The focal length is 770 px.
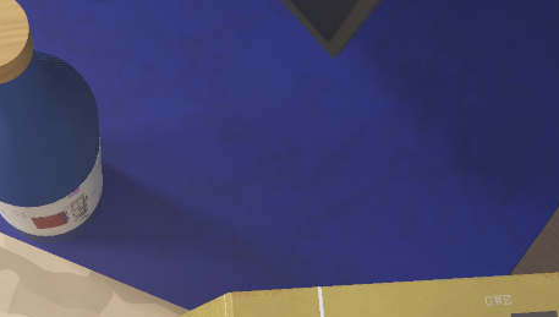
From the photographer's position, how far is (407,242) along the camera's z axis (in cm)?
60.3

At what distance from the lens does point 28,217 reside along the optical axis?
1.428 feet

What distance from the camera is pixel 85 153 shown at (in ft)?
1.236

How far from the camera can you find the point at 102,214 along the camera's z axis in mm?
559

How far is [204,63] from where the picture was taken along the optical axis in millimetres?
604

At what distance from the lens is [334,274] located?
58.5 centimetres

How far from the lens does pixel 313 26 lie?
0.510 meters

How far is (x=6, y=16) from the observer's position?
0.272 metres
